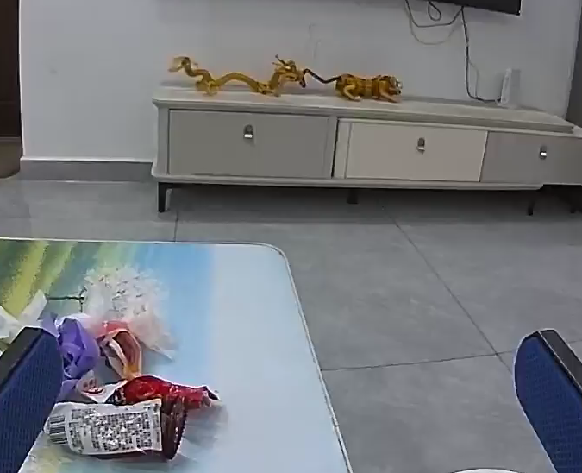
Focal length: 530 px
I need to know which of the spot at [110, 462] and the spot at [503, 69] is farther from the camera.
Out of the spot at [110, 462] and the spot at [503, 69], the one further from the camera is the spot at [503, 69].
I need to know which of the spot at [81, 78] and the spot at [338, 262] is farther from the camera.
Out of the spot at [81, 78] and the spot at [338, 262], the one further from the camera is the spot at [81, 78].
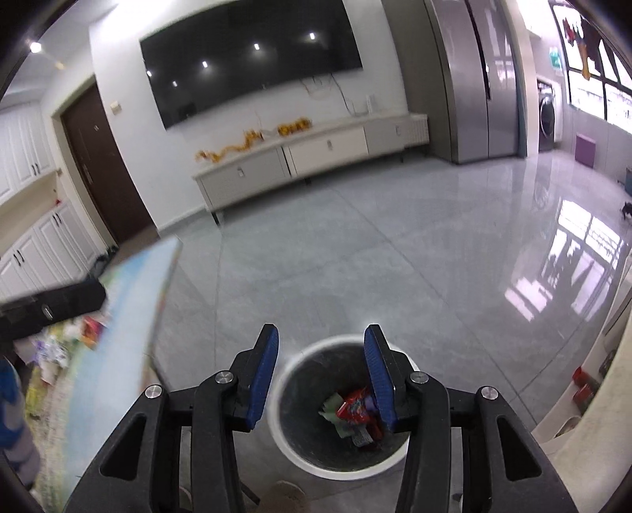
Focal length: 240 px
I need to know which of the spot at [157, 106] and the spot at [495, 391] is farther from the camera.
Out of the spot at [157, 106] and the spot at [495, 391], the one further from the camera is the spot at [157, 106].
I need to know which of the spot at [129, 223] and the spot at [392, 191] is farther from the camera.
Out of the spot at [129, 223] and the spot at [392, 191], the one further from the camera is the spot at [129, 223].
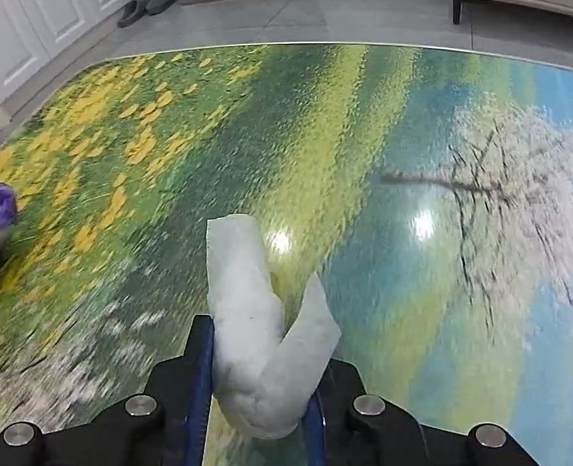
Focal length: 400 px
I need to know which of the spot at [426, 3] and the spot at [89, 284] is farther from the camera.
Out of the spot at [426, 3] and the spot at [89, 284], the one further from the camera is the spot at [426, 3].
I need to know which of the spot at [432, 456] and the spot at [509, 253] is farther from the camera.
Out of the spot at [432, 456] and the spot at [509, 253], the one further from the camera is the spot at [509, 253].
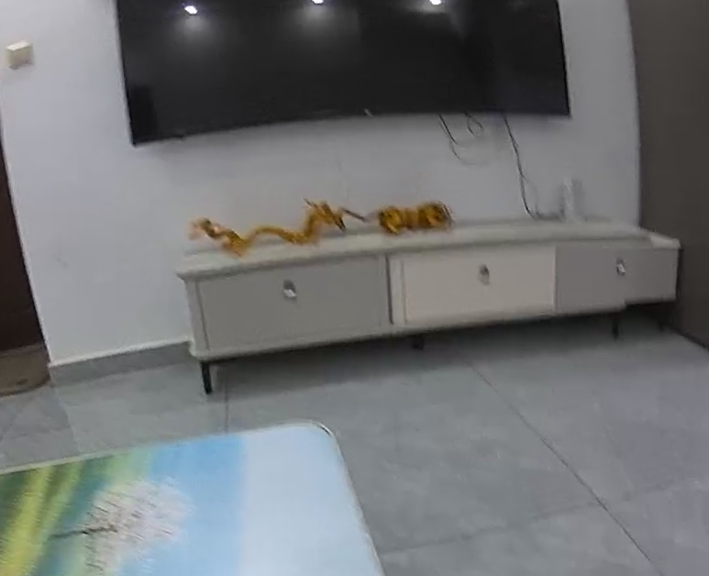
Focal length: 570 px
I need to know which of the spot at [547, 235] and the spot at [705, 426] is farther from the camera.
Out of the spot at [547, 235] and the spot at [705, 426], the one further from the camera is the spot at [547, 235].
